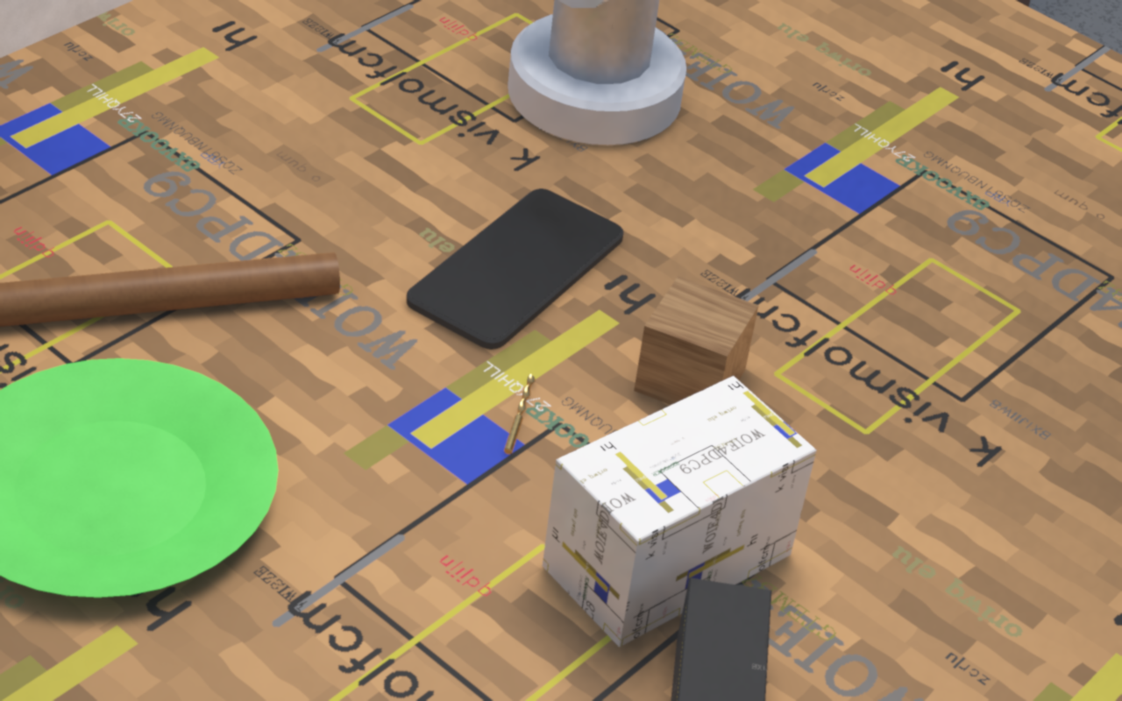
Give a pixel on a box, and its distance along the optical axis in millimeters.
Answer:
[675,506], 1027 millimeters

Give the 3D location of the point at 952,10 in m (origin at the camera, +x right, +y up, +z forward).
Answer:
(0.292, 0.254, 1.552)

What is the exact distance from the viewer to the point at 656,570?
1036 mm

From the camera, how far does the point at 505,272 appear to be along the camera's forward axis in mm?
1262

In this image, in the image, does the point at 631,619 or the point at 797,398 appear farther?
the point at 797,398

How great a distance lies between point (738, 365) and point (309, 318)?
25.3 centimetres

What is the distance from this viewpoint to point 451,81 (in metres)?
1.422

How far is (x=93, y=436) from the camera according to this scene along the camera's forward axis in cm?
113.2

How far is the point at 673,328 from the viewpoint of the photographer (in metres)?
1.174

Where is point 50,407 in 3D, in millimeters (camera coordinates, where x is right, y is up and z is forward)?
(-279, -31, 1137)

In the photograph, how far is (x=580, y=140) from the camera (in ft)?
4.513

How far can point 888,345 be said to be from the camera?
1.258 m

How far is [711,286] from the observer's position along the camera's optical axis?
128.4 cm

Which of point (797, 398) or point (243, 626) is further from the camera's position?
point (797, 398)

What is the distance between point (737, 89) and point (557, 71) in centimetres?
14.2

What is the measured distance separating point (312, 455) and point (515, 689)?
0.631ft

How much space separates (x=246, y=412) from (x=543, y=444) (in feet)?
0.544

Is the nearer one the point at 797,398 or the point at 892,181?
the point at 797,398
